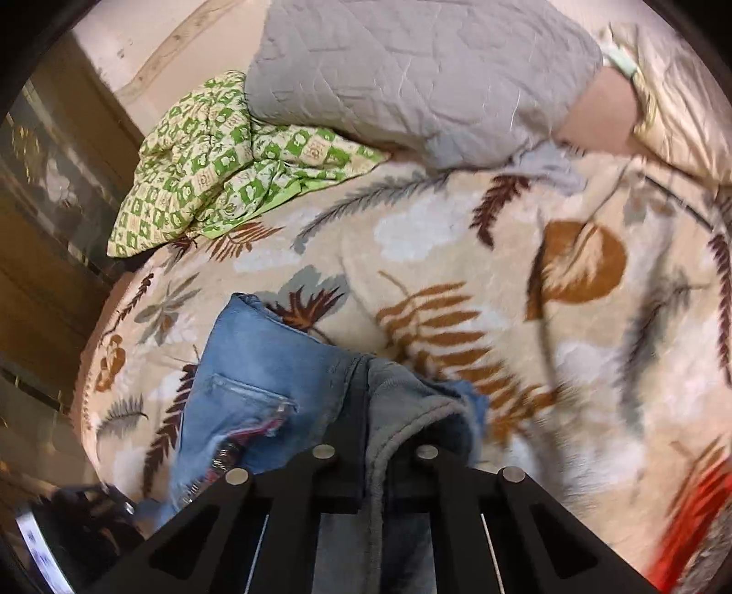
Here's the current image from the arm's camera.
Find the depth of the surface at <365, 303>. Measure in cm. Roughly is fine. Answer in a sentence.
That's 26 centimetres.
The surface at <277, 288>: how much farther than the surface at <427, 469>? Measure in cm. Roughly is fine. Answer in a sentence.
I'd say 23 centimetres.
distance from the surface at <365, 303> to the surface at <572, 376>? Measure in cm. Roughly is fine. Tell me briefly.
Best guess: 18 centimetres.
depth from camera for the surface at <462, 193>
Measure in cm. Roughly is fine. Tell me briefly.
29 centimetres, roughly.
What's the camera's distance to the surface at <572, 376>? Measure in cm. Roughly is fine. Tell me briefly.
Roughly 14 centimetres from the viewpoint.
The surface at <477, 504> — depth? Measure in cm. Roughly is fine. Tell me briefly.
Somewhere near 6 centimetres.
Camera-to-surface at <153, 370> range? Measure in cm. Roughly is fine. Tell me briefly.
Close to 30 centimetres.
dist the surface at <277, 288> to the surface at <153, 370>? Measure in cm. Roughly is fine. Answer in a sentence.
My estimate is 22 centimetres.
